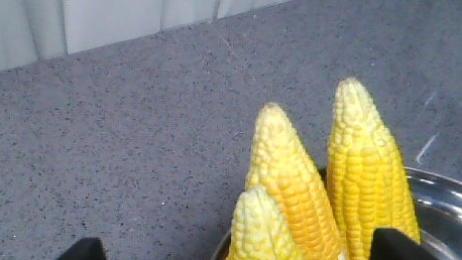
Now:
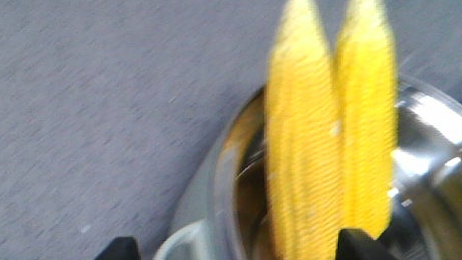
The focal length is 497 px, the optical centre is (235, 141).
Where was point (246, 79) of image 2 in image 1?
[244, 167]
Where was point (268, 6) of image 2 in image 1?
[264, 78]
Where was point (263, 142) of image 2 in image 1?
out of view
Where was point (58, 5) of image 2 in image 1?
[31, 113]
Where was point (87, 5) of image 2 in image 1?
[64, 108]
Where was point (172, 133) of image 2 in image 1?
[163, 247]
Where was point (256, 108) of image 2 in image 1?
hidden
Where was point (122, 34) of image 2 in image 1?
[103, 136]
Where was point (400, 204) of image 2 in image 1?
out of view
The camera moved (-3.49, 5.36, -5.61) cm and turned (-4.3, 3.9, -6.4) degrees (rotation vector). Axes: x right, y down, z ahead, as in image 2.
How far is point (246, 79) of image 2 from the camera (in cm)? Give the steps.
Match in image 1: (244, 167)
Lens distortion: small
With the camera's turn undone = (244, 167) rotated by (4.3, -3.9, 6.4) degrees = (209, 129)
Shift in y = 129 - 79 = 50 px
Pixels from centre = 129 - 141 = -12 px
Depth = (focal length * move down - pixels from centre * move ahead) / shift = (497 * 5.36 - (-12) * (-5.61)) / 50 = (2663.92 - 67.32) / 50 = 2596.6 / 50 = 51.9 cm
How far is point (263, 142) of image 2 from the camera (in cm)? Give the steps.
Match in image 1: out of view, so can't triangulate
Depth by eye: about 33.7 cm
